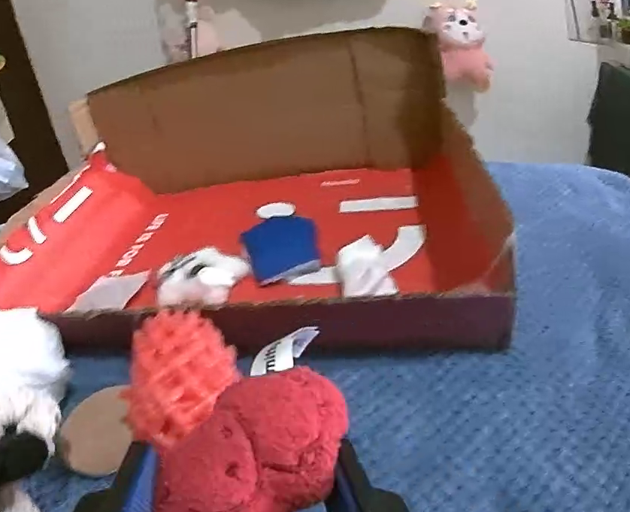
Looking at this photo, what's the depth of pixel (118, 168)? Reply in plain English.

Somewhere near 47.2 centimetres.

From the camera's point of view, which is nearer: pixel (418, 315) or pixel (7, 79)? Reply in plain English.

Pixel (418, 315) is the nearer one.

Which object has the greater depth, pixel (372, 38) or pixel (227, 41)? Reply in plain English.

Pixel (227, 41), I'd say.

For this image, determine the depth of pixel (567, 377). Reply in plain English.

20.0 centimetres.

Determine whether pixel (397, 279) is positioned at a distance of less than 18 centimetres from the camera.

No

